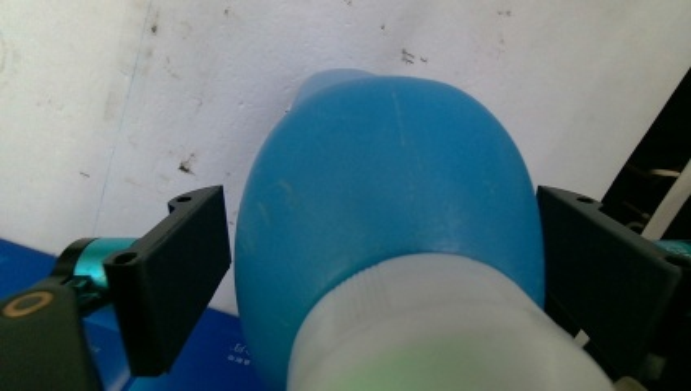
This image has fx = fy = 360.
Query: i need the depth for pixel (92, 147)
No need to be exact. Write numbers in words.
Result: two hundred two millimetres
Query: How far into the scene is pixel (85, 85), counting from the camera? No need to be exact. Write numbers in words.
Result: one hundred ninety-two millimetres
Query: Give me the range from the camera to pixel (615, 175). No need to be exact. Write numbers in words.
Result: two hundred thirty-two millimetres
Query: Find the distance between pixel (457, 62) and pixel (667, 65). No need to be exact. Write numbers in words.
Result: one hundred thirty millimetres
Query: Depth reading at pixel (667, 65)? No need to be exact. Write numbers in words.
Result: two hundred twelve millimetres
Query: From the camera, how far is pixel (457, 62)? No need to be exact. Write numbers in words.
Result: two hundred four millimetres
